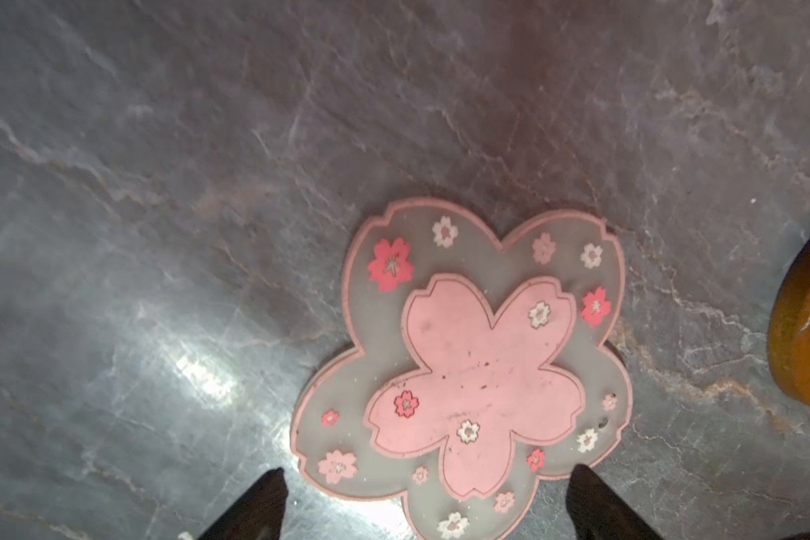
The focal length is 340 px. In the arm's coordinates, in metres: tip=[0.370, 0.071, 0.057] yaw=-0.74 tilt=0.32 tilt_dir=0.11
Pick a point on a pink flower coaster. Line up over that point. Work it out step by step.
Pink flower coaster: at (462, 375)
Spot straight below the gripper: (398, 398)
Gap right in the image ~ 0.027 m
Gap up in the image ~ 0.006 m
Image right, in the arm's axes = (cos(yaw), sin(yaw)) = (cos(-0.74), sin(-0.74)) = (0.738, -0.674)
Image up, in the arm's axes = (-sin(yaw), cos(yaw)) = (0.674, 0.738)
Move = gap right * image right + gap up * image up = 0.027 * (0.738, -0.674) + 0.006 * (0.674, 0.738) = (0.024, -0.014) m
Goal = tip + move = (0.370, 0.071) + (0.024, -0.014) = (0.394, 0.057) m
Distance to move = sqrt(0.024**2 + (-0.014)**2) = 0.028 m
Lined up before the move (within 0.02 m)? 0.028 >= 0.02, so no
